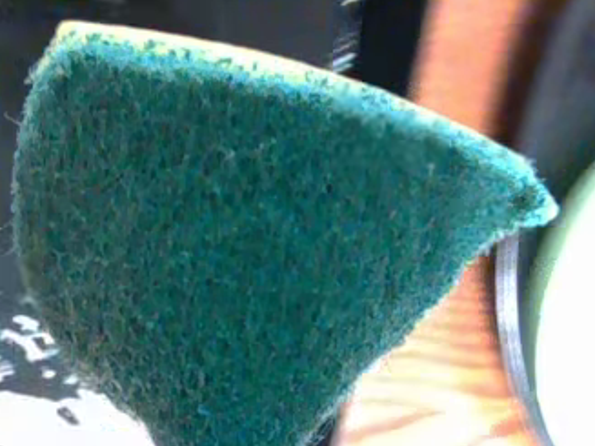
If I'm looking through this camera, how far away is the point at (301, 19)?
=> 20.5 cm.
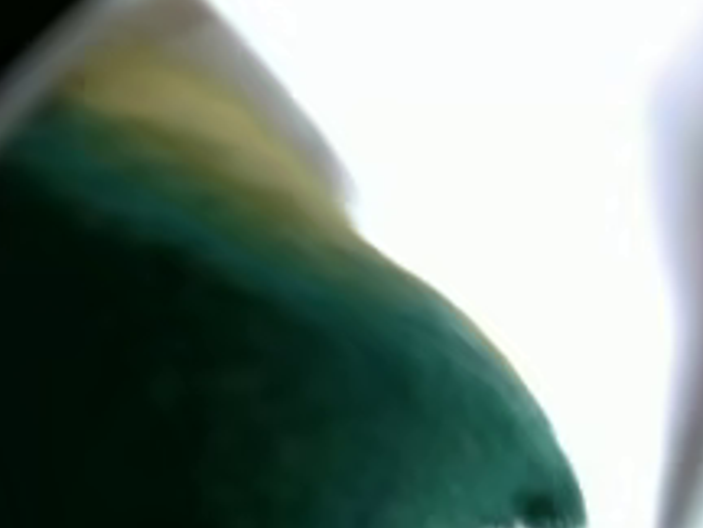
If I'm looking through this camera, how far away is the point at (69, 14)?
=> 8.6 cm.
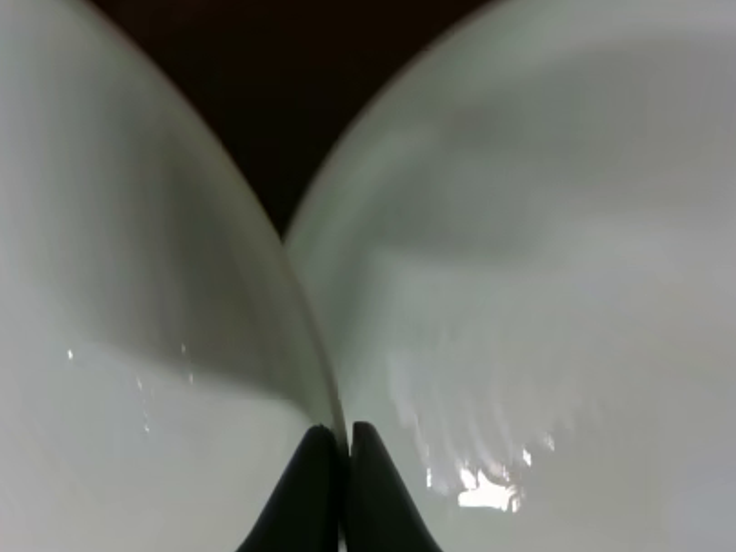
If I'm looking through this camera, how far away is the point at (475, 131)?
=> 12.9 cm.
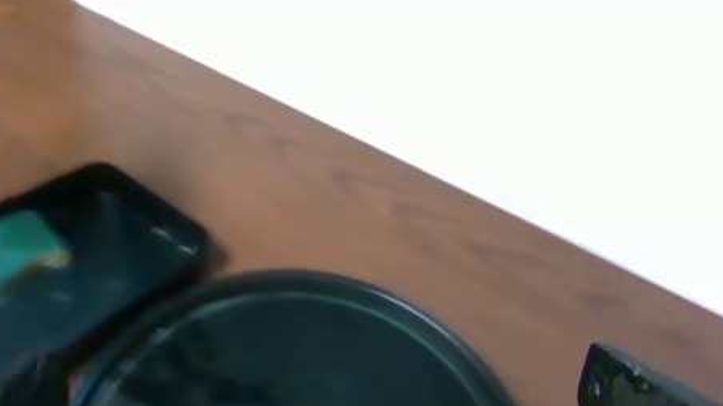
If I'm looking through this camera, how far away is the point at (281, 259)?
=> 54.3 cm.
